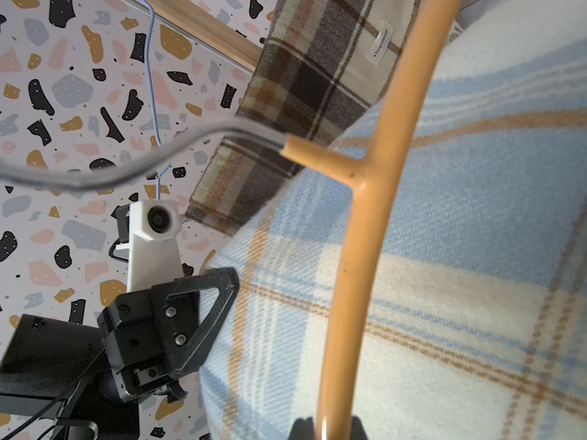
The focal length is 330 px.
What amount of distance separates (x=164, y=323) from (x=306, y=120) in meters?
0.29

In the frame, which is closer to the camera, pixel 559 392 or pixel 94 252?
pixel 559 392

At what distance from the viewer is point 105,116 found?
69.3 cm

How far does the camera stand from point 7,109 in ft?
2.05

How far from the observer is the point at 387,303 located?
0.14 m

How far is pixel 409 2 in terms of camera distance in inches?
17.90

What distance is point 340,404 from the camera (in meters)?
0.07

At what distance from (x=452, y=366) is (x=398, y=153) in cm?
8.4

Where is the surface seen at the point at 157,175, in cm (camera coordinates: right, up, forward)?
(-27.6, 8.2, 72.9)

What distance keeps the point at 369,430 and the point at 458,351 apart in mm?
52

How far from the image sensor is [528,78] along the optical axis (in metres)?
0.13

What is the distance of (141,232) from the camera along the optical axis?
0.27m

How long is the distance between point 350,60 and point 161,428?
0.77 meters

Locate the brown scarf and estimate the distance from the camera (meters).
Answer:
(322, 57), 0.438 meters

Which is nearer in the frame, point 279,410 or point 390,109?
point 390,109

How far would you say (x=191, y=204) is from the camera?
41.7 cm

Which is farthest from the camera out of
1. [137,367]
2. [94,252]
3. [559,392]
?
[94,252]

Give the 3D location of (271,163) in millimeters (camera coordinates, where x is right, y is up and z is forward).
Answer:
(-24, 65, 425)
